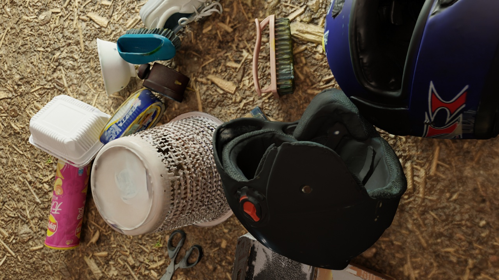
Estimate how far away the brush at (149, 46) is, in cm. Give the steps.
Edges: (117, 48), (180, 43)
Actual span parallel to the image plane: about 12.0 cm
Apparent span = sqrt((180 - 117)^2 + (48 - 43)^2) = 63 px
Focal length: about 360 px
Distance = focal length * actual span / apparent span = 360 * 12.0 / 63 = 68.6 cm
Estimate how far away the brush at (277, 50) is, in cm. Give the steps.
Edges: (272, 14), (275, 96)
Actual span parallel to the image plane: about 14.4 cm
Apparent span = sqrt((275 - 272)^2 + (96 - 14)^2) = 82 px
Distance = focal length * actual span / apparent span = 360 * 14.4 / 82 = 63.2 cm
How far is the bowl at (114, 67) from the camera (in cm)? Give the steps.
Edges: (97, 38), (109, 95)
Actual span parallel to the image plane: about 12.2 cm
Apparent span = sqrt((109 - 97)^2 + (95 - 38)^2) = 58 px
Distance = focal length * actual span / apparent span = 360 * 12.2 / 58 = 75.7 cm
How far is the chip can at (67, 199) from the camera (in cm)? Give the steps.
Edges: (72, 165), (60, 249)
Actual span parallel to the image plane: about 18.9 cm
Apparent span = sqrt((72 - 60)^2 + (249 - 165)^2) = 85 px
Distance = focal length * actual span / apparent span = 360 * 18.9 / 85 = 80.0 cm
